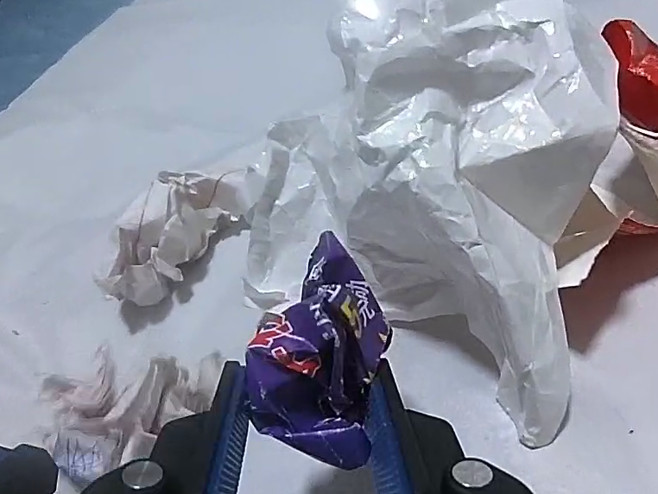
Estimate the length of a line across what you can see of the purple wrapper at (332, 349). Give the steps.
Real size ≈ 2.9 cm
Opposite edges: (256, 335), (380, 358)
Apparent size = sqrt((380 - 256)^2 + (358 - 335)^2) = 126 px
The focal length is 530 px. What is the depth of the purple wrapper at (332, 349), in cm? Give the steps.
Distance = focal length * real size / apparent size = 530 * 2.9 / 126 = 12.2 cm
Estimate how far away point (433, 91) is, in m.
0.172
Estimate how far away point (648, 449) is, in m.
0.136
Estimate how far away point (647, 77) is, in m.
0.181
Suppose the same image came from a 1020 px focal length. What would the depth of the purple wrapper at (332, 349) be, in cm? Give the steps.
Distance = focal length * real size / apparent size = 1020 * 2.9 / 126 = 23.5 cm
